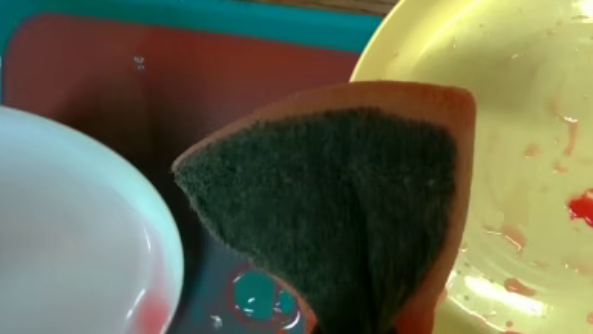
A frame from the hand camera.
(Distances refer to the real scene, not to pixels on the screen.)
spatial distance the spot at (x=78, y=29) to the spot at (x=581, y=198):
264 mm
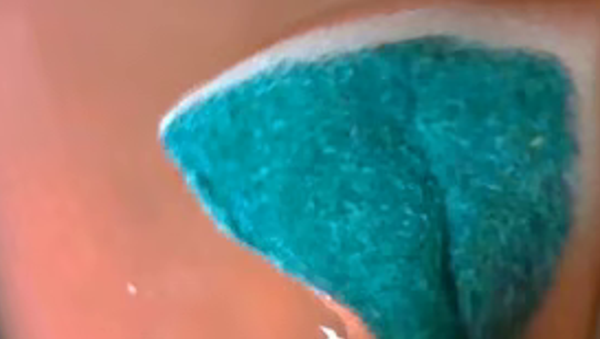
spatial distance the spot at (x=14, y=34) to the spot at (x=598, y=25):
89 mm
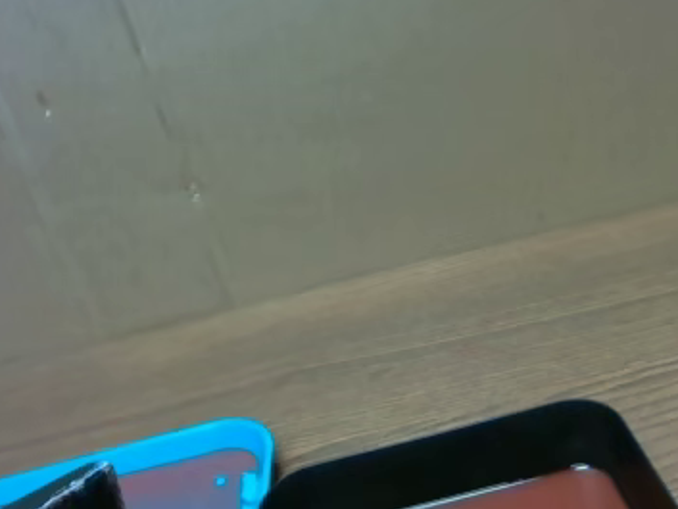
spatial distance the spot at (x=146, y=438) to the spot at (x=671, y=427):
341 mm
